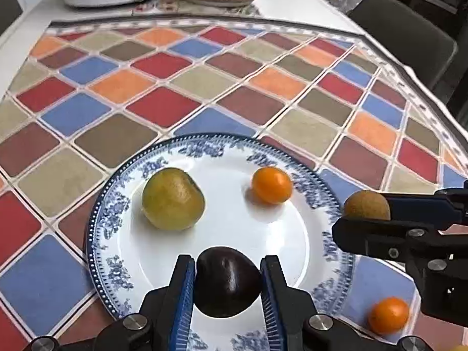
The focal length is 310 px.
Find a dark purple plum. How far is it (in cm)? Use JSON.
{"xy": [227, 281], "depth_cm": 10.4}
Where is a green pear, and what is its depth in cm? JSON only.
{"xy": [173, 198], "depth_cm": 22.1}
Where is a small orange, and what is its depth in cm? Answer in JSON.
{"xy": [271, 186], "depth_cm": 26.4}
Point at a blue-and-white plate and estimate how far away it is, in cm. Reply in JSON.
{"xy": [110, 261], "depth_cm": 21.3}
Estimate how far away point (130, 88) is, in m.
0.372
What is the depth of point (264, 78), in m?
0.429
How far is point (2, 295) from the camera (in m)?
0.187
